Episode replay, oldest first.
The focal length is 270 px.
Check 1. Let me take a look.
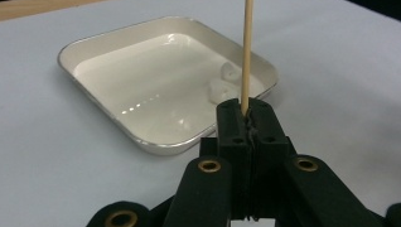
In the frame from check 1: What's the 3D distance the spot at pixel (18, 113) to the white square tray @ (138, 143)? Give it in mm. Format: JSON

{"result_mm": 101}

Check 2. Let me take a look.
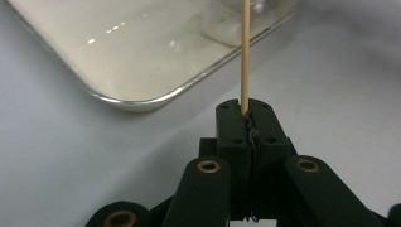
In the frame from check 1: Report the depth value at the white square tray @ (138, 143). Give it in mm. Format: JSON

{"result_mm": 179}

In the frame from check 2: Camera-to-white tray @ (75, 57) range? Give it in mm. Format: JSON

{"result_mm": 154}

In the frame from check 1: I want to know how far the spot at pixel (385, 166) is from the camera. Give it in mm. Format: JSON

{"result_mm": 203}

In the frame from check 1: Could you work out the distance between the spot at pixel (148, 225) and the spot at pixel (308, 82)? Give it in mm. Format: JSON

{"result_mm": 255}

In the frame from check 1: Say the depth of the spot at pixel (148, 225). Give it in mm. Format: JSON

{"result_mm": 57}

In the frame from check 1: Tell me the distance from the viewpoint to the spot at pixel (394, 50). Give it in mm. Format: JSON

{"result_mm": 351}

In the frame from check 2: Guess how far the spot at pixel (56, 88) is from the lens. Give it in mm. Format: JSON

{"result_mm": 144}

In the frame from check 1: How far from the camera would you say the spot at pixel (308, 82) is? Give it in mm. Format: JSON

{"result_mm": 274}

